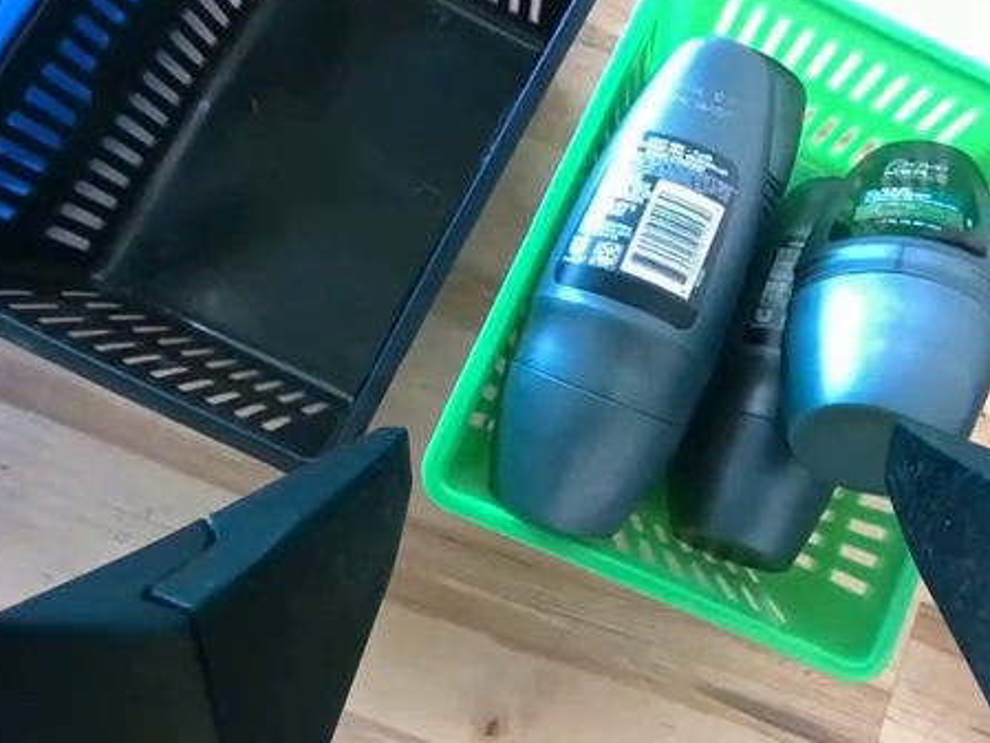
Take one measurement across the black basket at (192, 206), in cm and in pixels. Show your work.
Actual size ≈ 11.1 cm
Opposite edges: (43, 1), (469, 229)
Apparent size = √((469 − 43)² + (229 − 1)²) = 483 px
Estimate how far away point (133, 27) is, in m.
0.18
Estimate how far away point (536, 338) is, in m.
0.16
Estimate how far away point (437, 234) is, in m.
0.22
